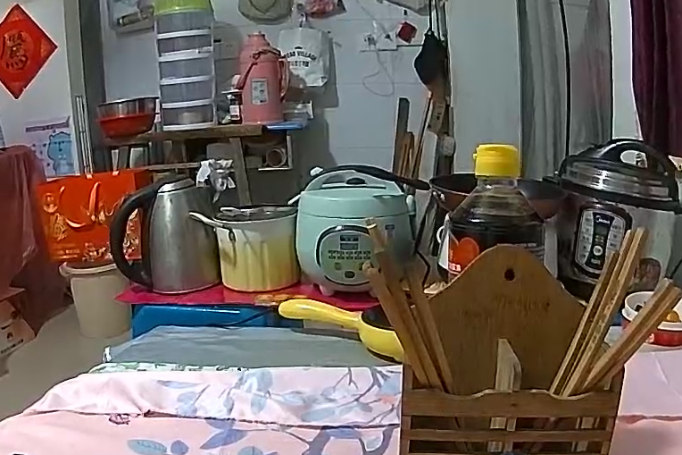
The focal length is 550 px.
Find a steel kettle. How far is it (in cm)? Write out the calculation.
Pixel: (178, 247)
Edges: (154, 184), (169, 292)
Apparent span = √((169 − 154)² + (292 − 184)²) = 109 px
Actual span ≈ 21.5 cm
Distance from the camera = focal length × actual span / apparent span = 550 × 21.5 / 109 = 108.5 cm
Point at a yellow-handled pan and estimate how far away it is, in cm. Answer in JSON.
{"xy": [293, 307], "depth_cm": 83.0}
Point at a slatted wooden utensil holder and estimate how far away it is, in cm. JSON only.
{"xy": [506, 295], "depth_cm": 35.1}
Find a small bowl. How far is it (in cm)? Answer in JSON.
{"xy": [679, 331], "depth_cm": 56.2}
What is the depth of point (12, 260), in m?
1.900
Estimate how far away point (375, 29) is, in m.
2.158
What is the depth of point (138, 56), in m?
2.360
